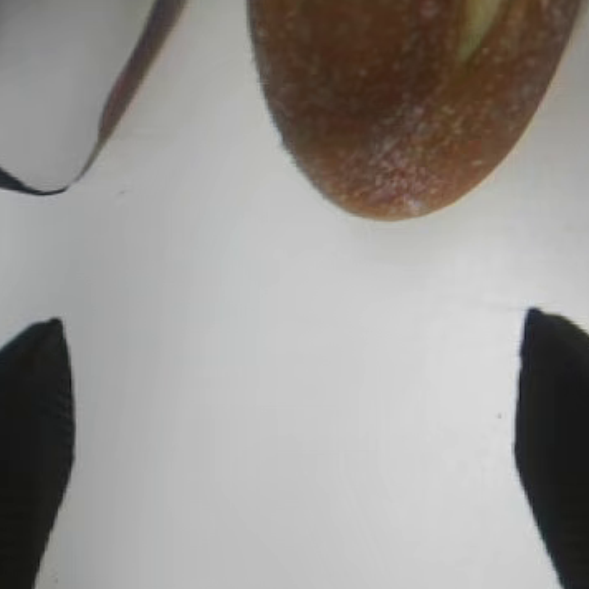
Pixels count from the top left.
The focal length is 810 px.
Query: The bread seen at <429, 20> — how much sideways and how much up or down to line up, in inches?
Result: Right by 0.9 inches, up by 1.8 inches
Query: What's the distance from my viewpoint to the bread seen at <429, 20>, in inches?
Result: 5.4 inches
